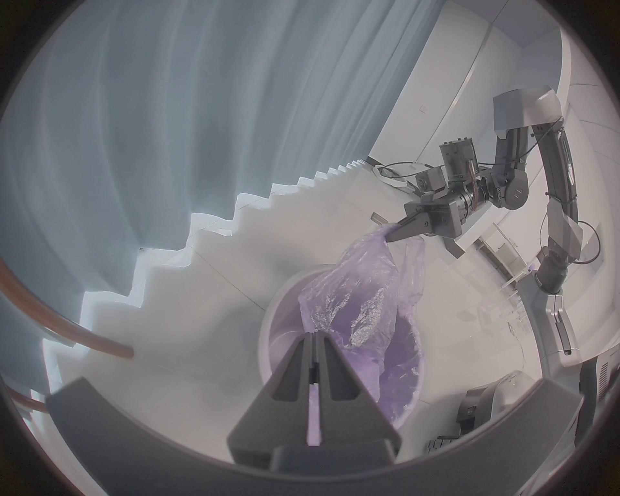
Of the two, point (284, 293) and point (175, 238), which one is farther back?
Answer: Point (175, 238).
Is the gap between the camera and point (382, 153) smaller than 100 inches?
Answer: Yes.
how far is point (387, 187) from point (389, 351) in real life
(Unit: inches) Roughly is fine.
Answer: 67 inches.
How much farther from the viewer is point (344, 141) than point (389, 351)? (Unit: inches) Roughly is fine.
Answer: 32 inches.
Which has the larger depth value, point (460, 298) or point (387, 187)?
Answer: Point (387, 187).
